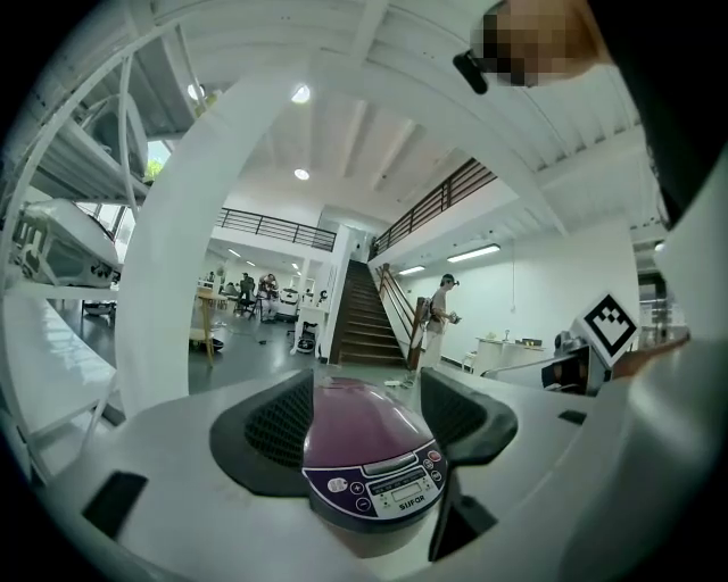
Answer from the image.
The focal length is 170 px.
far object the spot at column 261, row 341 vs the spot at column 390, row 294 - The spot at column 390, row 294
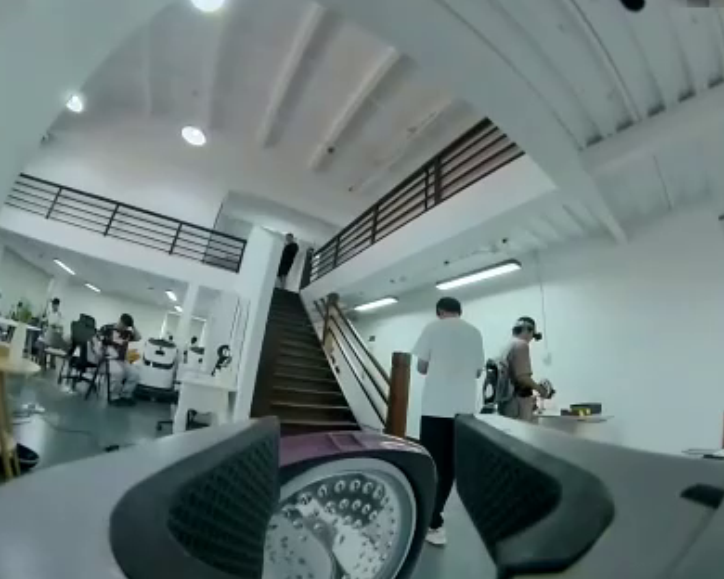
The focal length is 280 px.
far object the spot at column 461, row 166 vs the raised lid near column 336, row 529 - The spot at column 461, row 166
